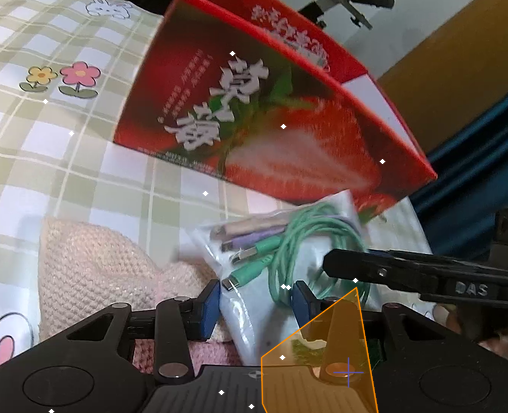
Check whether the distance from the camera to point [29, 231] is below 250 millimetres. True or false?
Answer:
True.
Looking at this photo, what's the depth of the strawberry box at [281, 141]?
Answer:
Around 219 millimetres.
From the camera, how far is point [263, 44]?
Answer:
Around 150 millimetres.
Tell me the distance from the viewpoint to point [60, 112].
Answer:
Around 181 millimetres.
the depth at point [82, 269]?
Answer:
Around 117 millimetres.
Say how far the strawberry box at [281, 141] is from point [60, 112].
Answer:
Around 185 millimetres.
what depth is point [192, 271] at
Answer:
Around 159 millimetres.
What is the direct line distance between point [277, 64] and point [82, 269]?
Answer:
Around 161 millimetres.
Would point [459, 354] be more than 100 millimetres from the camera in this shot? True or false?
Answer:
False.
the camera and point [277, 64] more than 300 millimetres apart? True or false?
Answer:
False.
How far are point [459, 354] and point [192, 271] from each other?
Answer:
Around 139 millimetres.
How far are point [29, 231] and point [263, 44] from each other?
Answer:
Around 179 millimetres.
